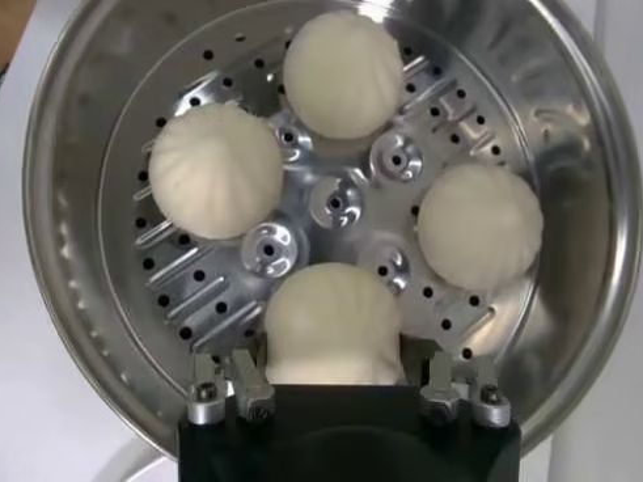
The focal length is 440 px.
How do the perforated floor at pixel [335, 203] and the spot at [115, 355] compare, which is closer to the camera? spot at [115, 355]
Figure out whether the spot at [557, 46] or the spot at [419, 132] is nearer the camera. spot at [557, 46]
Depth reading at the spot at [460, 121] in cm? 29.1
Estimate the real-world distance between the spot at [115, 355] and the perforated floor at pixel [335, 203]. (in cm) 15.2
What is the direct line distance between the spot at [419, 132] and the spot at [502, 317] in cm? 13.0
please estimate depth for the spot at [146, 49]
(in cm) 24.5
